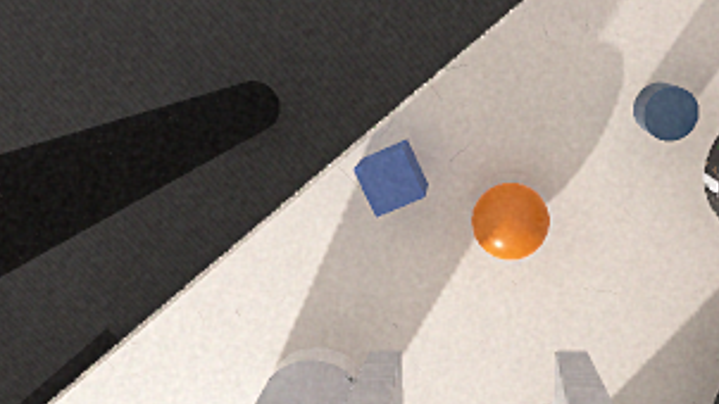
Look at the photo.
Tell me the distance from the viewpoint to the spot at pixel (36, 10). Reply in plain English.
Depth: 1.279 meters.
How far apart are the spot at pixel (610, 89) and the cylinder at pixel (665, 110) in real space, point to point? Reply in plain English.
Best guess: 0.033 meters.
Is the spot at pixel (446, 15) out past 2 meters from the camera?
nope
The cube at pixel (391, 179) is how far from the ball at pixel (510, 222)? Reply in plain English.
~0.062 meters
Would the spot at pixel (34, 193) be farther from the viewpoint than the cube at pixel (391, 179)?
yep
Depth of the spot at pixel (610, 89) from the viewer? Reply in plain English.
Looks like 0.333 meters.
